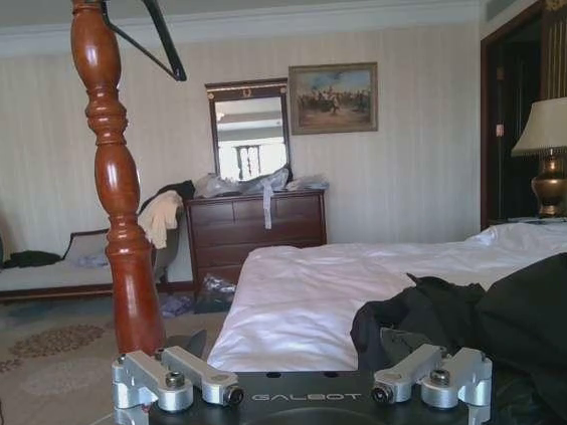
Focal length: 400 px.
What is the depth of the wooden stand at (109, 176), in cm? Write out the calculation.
Physical span: about 7.3 cm
Endpoints: (96, 179), (135, 173)
Span in the image = sqrt((135 - 96)^2 + (179 - 173)^2) = 39 px
Depth = focal length * physical span / span in the image = 400 * 7.3 / 39 = 74.9 cm
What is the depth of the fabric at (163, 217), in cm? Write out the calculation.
Physical span: about 28.1 cm
Endpoints: (148, 206), (176, 227)
Span in the image = sqrt((176 - 148)^2 + (227 - 206)^2) = 35 px
Depth = focal length * physical span / span in the image = 400 * 28.1 / 35 = 321.1 cm
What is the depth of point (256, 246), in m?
3.366
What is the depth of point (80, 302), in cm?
366.8
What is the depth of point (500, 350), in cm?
49.2
